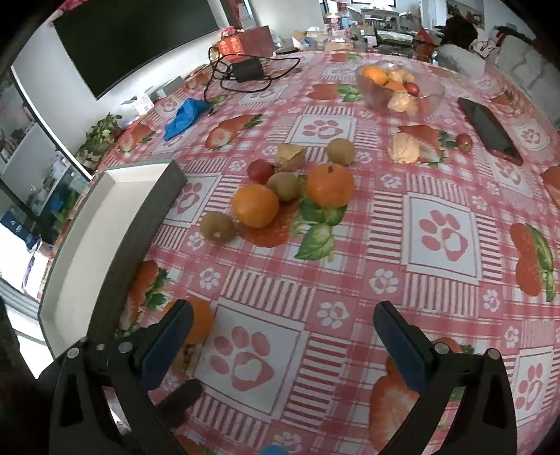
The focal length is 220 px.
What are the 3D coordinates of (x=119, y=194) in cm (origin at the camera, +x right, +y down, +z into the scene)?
(-25.4, -7.0, 26.4)

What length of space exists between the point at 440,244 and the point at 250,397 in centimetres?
17.2

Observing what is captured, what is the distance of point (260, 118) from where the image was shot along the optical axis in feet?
0.871

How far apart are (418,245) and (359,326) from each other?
7.2 centimetres

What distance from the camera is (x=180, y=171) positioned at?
215 millimetres

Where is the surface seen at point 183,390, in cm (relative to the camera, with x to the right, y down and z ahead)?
(-5.8, 8.9, 9.5)

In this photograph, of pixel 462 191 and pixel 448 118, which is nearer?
pixel 462 191

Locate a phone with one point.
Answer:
[489,130]

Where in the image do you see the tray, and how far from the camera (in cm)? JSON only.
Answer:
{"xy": [105, 228], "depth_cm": 23.2}

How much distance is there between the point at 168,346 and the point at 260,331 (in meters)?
0.070

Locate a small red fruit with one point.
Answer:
[463, 140]

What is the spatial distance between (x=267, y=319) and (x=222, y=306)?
0.035 m

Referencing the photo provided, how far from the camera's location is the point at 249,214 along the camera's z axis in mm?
153

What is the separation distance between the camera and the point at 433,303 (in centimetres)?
11.3

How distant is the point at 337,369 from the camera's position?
110 millimetres

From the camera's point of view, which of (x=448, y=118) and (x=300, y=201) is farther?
(x=448, y=118)

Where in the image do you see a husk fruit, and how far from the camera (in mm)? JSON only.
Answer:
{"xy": [404, 147], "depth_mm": 163}

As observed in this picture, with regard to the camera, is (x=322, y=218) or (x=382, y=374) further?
(x=322, y=218)

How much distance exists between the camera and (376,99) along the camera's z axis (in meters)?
0.207

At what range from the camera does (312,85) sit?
297 mm

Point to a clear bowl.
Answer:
(434, 96)

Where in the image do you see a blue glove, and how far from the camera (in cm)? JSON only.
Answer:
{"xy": [184, 116], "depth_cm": 32.7}

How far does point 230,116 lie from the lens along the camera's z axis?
0.294m
